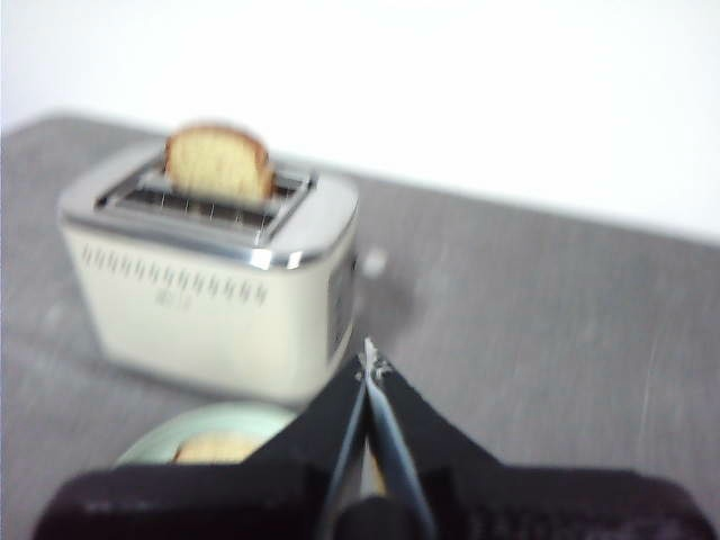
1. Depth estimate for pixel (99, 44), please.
roughly 91.8cm
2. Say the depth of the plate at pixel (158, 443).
roughly 43.1cm
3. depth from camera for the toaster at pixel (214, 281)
roughly 40.1cm
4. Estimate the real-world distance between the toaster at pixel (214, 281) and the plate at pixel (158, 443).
roughly 15.2cm
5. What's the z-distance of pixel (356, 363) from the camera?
roughly 12.2cm
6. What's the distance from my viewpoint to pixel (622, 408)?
roughly 51.0cm
